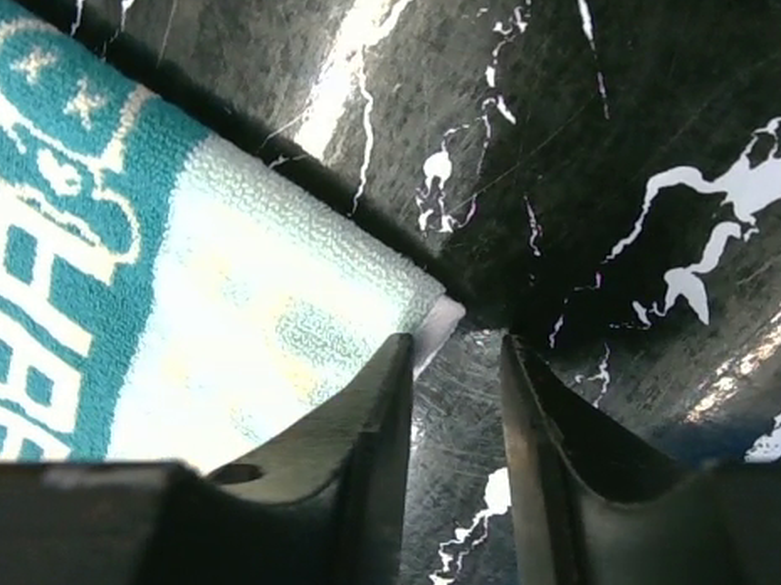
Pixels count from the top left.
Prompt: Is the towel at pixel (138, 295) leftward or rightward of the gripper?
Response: left

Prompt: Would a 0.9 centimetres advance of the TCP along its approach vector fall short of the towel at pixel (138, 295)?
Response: yes

